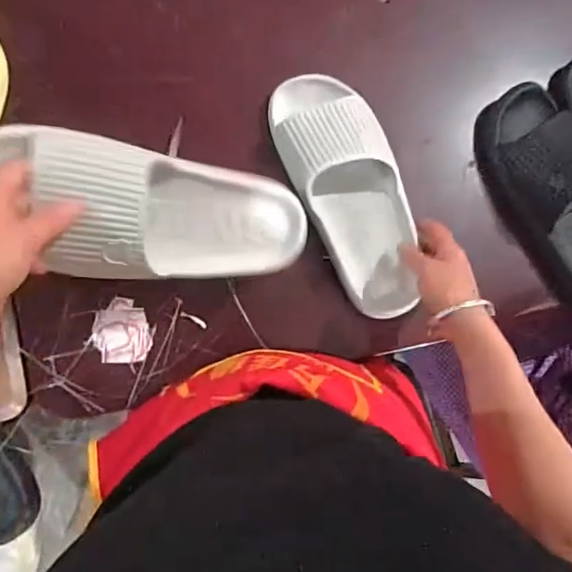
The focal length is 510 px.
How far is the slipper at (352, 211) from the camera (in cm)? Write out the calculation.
Edge pixels: (297, 77), (412, 309)
Physical span parallel to the image plane: about 27.0 cm
Apparent span = sqrt((412 - 297)^2 + (309 - 77)^2) = 259 px
Distance from the camera = focal length * physical span / apparent span = 510 * 27.0 / 259 = 53.2 cm
